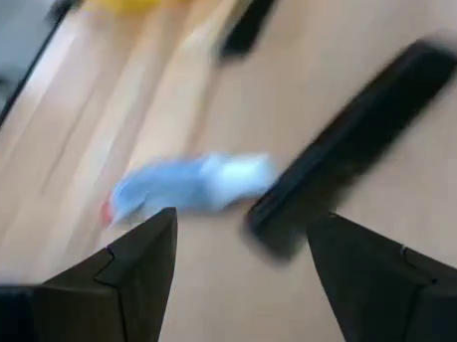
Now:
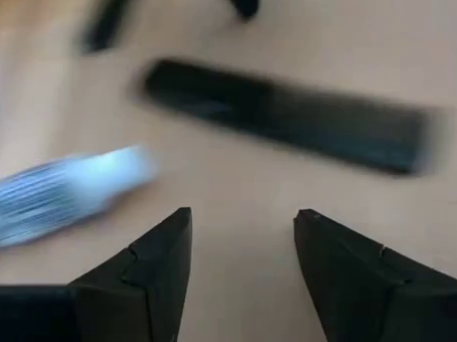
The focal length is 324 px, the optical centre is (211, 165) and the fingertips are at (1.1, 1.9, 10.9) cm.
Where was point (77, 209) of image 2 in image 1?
[212, 199]
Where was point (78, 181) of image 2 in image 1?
[218, 177]
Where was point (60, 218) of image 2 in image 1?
[197, 204]
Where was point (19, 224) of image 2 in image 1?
[163, 202]
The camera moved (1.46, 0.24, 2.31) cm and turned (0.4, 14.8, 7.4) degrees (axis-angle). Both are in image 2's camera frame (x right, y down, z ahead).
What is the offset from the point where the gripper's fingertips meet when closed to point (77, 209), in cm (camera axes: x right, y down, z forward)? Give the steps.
Same point in image 1: (212, 199)
Lens distortion: small
With the camera's turn undone = (212, 199) rotated by (-0.4, -14.8, -7.4) degrees = (131, 208)
Disparity in x = 131 - 77 = 54 px
Pixels from centre = 131 - 211 = -80 px
Depth = (focal length × move right - pixels from centre × move ahead) / disparity = (324 × 1.46 - (-80) × 2.31) / 54 = (473.04 - (-184.8)) / 54 = 657.84 / 54 = 12.2 cm
Right of the camera = (x - centre x) × depth / focal length = (77 - 211) × 12.2 / 324 = -5.0 cm
Down from the camera = (y - centre y) × depth / focal length = (209 - 165) × 12.2 / 324 = 1.7 cm
From the fingertips = (right, down, depth) - fingertips = (-5.0, 1.7, 12.2) - (1.1, 1.9, 10.9) = (-6.1, -0.2, 1.3) cm
Between the fingers? no
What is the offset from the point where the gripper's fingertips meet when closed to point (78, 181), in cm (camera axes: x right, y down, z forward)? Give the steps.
Same point in image 1: (218, 177)
Lens distortion: small
With the camera's turn undone = (218, 177) rotated by (-0.4, -14.8, -7.4) degrees = (135, 184)
Disparity in x = 135 - 78 = 57 px
Pixels from centre = 135 - 211 = -76 px
Depth = (focal length × move right - pixels from centre × move ahead) / disparity = (324 × 1.46 - (-76) × 2.31) / 57 = (473.04 - (-175.56)) / 57 = 648.6 / 57 = 11.4 cm
Right of the camera = (x - centre x) × depth / focal length = (78 - 211) × 11.4 / 324 = -4.7 cm
Down from the camera = (y - centre y) × depth / focal length = (181 - 165) × 11.4 / 324 = 0.6 cm
From the fingertips = (right, down, depth) - fingertips = (-4.7, 0.6, 11.4) - (1.1, 1.9, 10.9) = (-5.8, -1.3, 0.5) cm
Between the fingers? no
